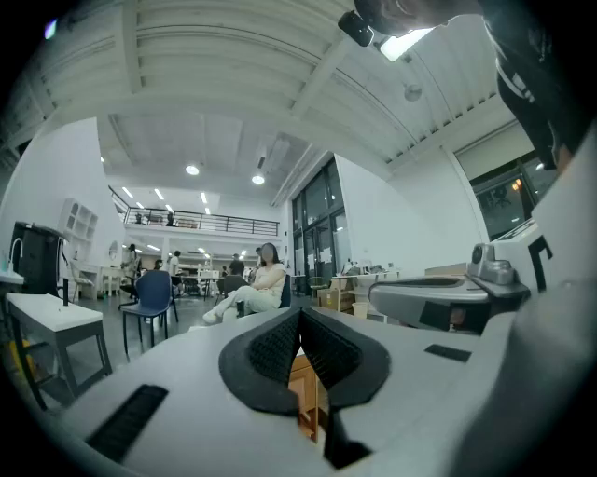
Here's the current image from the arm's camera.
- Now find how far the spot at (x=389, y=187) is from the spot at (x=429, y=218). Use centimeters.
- 91.6 cm
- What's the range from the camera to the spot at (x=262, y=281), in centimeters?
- 144.4 cm
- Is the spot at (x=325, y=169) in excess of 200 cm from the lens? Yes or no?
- Yes
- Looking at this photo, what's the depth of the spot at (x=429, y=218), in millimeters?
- 1659 mm
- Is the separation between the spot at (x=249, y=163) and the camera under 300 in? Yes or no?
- Yes
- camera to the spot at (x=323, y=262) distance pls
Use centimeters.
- 426.5 cm
